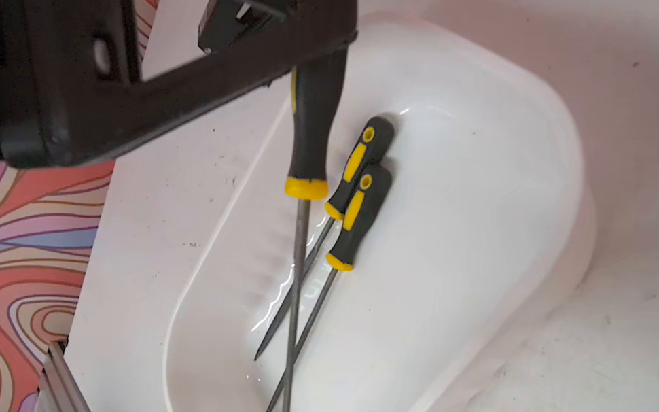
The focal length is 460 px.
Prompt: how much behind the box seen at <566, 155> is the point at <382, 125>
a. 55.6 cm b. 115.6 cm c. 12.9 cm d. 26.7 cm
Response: c

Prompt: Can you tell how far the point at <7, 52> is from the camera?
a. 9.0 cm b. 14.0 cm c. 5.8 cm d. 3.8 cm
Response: a

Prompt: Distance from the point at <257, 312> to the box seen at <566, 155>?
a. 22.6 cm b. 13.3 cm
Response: a

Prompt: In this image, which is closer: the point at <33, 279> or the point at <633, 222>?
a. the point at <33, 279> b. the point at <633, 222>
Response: b

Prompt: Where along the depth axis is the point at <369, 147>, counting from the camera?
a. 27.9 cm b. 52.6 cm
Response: a

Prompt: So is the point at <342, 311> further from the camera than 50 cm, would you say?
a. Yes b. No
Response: b

